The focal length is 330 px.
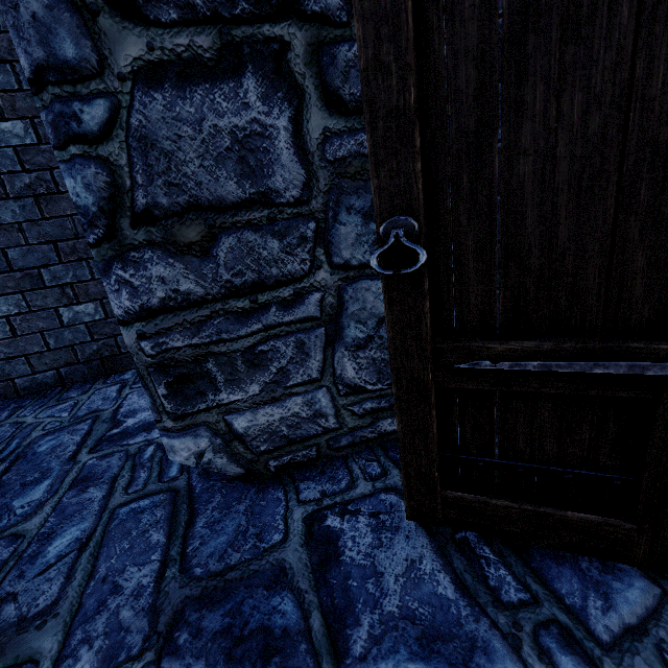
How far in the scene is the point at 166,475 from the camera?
5.75ft

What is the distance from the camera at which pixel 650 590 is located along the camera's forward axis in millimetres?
955

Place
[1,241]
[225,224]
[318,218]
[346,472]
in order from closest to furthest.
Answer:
1. [225,224]
2. [318,218]
3. [346,472]
4. [1,241]

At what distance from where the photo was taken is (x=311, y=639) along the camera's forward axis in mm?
965

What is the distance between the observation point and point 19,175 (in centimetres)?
275

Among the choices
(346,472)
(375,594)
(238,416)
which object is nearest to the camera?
(375,594)

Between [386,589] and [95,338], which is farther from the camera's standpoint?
[95,338]

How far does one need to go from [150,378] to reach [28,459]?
5.02 ft

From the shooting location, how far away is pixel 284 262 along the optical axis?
134 centimetres

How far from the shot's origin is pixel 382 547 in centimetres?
120

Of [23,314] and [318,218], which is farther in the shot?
[23,314]

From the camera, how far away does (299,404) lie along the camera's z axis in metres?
1.53

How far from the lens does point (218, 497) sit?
5.08 feet

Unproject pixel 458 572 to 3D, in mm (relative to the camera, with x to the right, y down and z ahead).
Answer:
(403, 770, 1078)

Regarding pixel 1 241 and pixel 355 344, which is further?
pixel 1 241

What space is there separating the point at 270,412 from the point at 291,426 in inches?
4.9

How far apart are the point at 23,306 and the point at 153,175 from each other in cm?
287

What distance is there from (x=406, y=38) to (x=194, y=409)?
139 centimetres

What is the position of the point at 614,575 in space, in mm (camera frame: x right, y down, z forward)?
(842, 726, 1003)

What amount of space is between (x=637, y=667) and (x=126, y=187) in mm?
1954

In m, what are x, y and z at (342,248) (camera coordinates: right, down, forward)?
(0.04, -0.36, 1.39)

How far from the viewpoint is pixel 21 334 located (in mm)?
3041

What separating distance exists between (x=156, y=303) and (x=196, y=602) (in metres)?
1.04
